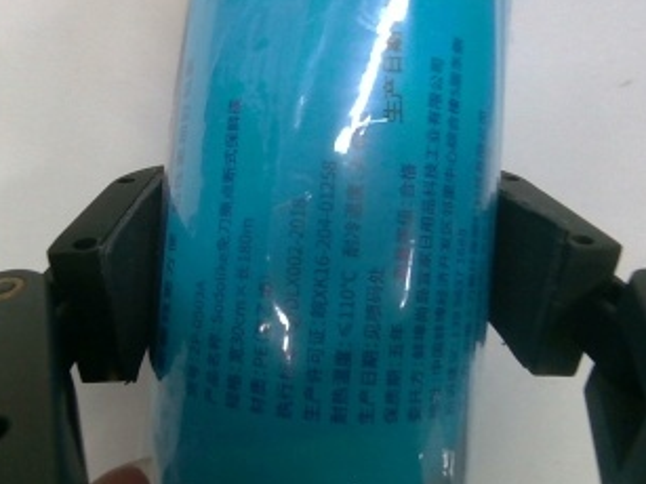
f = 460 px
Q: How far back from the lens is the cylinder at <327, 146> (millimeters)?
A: 71mm
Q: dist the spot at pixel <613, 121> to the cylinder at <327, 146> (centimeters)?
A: 11.0cm
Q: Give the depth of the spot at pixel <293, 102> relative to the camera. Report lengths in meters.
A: 0.071m
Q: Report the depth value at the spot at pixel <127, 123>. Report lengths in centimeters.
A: 10.9cm
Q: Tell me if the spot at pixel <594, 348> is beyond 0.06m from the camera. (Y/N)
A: Y
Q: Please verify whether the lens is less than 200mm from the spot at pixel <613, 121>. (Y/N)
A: Y
